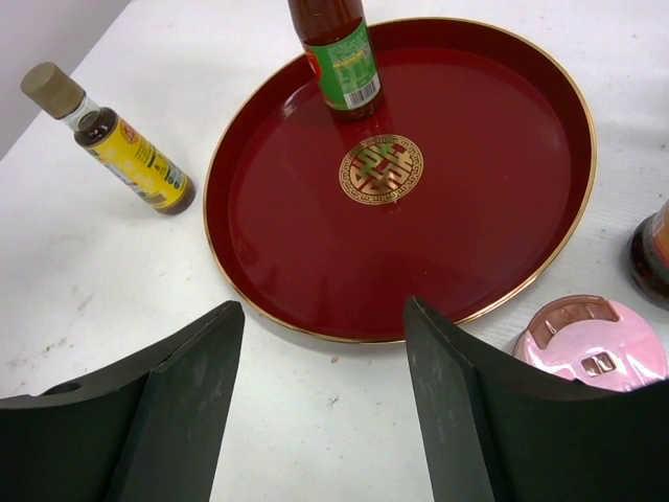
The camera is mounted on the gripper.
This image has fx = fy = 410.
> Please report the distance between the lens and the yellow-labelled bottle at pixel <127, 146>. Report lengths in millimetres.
Somewhere near 320 millimetres.
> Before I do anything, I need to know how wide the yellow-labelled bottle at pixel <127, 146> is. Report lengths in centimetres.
The yellow-labelled bottle at pixel <127, 146>: about 3.6 centimetres.
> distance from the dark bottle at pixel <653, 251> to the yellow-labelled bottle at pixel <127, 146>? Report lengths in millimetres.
Roughly 360 millimetres.
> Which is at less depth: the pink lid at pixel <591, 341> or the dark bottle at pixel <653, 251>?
That's the pink lid.
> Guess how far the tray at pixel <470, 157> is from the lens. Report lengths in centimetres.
Its depth is about 31.8 centimetres.
